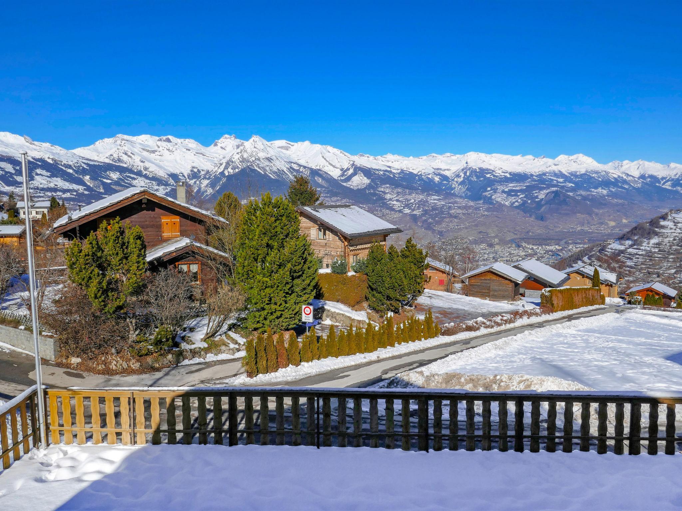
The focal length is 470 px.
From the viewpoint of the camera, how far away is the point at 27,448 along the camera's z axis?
280 inches

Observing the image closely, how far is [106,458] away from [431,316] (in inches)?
845

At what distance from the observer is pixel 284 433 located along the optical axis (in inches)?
294

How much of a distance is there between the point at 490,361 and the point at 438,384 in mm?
4782

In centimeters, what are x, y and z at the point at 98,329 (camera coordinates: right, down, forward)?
(-964, 296, 1861)

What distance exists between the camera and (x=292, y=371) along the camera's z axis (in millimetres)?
19125

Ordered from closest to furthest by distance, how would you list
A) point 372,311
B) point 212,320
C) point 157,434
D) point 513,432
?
1. point 157,434
2. point 513,432
3. point 212,320
4. point 372,311

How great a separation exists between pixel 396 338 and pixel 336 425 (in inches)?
563

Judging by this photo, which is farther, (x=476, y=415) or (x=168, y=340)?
(x=168, y=340)

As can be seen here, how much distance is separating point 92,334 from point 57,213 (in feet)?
142

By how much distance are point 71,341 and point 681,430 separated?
20997 millimetres

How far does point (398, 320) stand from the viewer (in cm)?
3022

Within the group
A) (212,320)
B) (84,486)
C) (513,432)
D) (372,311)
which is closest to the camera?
(84,486)

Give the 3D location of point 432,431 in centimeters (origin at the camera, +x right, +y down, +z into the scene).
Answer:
(212, 408, 1083)

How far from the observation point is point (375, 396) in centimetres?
725

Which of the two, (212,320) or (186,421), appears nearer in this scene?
(186,421)

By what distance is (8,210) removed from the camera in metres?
71.3

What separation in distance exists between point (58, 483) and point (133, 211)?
84.9 feet

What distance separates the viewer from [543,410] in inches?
618

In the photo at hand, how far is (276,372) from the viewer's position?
62.2 feet

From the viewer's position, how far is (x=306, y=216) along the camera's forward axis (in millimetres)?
42719

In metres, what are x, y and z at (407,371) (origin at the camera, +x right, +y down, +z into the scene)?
(2.82, 4.89, 19.75)

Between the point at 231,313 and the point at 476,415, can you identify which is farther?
the point at 231,313
